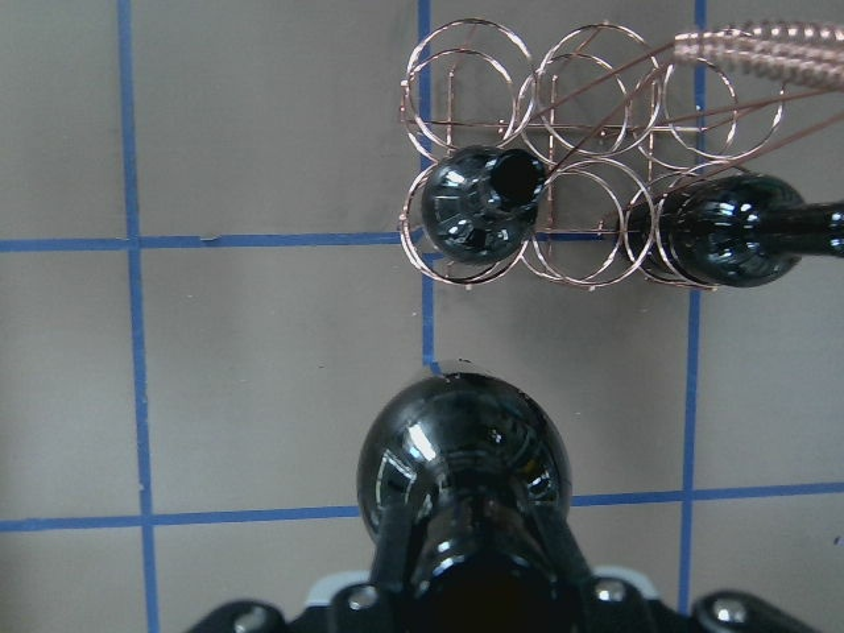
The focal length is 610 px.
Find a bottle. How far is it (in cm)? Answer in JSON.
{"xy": [482, 191], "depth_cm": 27.8}
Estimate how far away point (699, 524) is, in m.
0.559
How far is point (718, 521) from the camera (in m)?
0.560
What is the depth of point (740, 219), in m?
0.357
